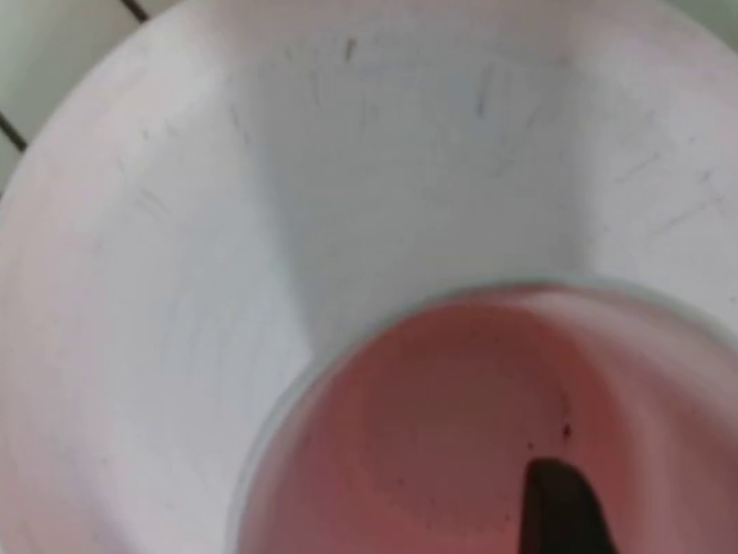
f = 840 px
Looking through the camera, the surface at column 505, row 475 is about 9 in away.
Between the plate at column 165, row 222 and the surface at column 550, row 515, the one closer to the camera is the surface at column 550, row 515.
The camera sees the cup at column 415, row 471 at a depth of 9 in.
Seen from the camera, the surface at column 443, row 422 lies at a depth of 9 in.
From the viewpoint of this photo, the surface at column 343, row 195 is 9 in away.
Looking through the camera, the surface at column 423, row 447 is about 9 in away.
